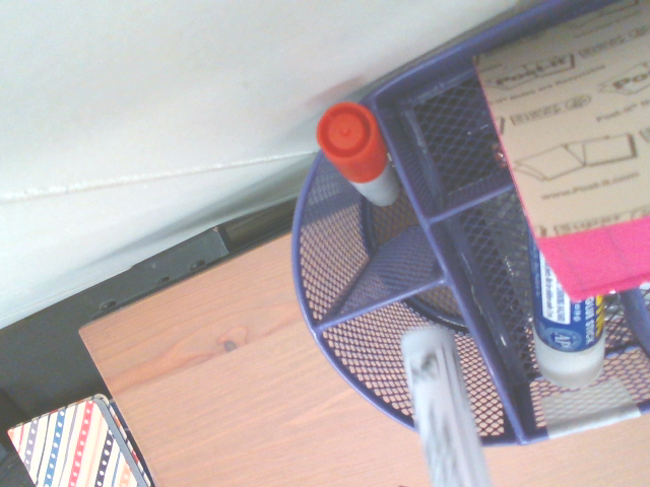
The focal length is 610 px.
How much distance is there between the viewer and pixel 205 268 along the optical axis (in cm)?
31.6

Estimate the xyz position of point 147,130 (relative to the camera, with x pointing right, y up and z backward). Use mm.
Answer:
(-32, 19, -111)

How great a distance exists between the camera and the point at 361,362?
0.660 feet

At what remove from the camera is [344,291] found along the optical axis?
0.713 ft

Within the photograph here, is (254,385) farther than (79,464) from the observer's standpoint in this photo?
No

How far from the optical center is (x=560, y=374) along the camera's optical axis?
191mm

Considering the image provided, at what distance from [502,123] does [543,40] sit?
0.128ft

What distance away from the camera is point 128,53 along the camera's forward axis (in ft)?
0.238

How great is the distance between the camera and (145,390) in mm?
330

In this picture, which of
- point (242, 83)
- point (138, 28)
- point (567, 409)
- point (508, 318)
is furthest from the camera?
point (508, 318)

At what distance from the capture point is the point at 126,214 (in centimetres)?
21.2

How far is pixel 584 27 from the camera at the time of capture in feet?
0.548

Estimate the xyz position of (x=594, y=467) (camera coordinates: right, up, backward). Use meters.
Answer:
(0.119, -0.102, -0.277)

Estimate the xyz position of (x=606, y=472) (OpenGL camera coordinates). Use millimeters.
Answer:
(125, -104, -276)

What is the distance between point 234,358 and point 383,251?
0.106 m

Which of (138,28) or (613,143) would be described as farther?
(613,143)

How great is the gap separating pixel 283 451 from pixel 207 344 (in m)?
0.067

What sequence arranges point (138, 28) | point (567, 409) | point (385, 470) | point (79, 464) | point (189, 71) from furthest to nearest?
point (79, 464), point (385, 470), point (567, 409), point (189, 71), point (138, 28)

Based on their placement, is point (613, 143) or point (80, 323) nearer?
point (613, 143)

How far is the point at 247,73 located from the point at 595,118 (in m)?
0.080

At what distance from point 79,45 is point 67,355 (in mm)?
709

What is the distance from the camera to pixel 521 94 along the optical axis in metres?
0.159

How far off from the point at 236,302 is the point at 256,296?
1.2 centimetres
